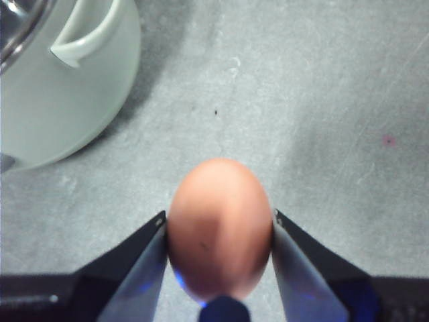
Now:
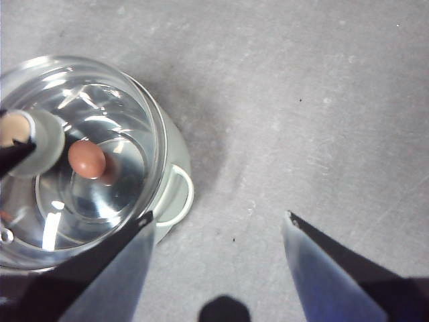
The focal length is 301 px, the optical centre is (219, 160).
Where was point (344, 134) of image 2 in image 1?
out of view
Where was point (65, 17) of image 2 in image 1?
out of view
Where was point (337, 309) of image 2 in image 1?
on the gripper
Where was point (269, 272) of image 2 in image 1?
[269, 143]
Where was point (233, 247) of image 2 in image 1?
[216, 122]
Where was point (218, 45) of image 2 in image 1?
out of view
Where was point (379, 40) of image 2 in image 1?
out of view
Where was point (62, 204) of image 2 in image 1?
out of view
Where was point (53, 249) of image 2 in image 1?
out of view
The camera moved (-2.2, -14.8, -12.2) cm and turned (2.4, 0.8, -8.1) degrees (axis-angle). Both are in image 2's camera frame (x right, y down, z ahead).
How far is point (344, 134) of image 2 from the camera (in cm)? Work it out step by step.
In image 1: out of view, so can't triangulate
Estimated depth: about 44.8 cm
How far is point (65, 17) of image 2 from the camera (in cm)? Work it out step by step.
In image 1: out of view, so can't triangulate
Estimated depth: about 57.7 cm
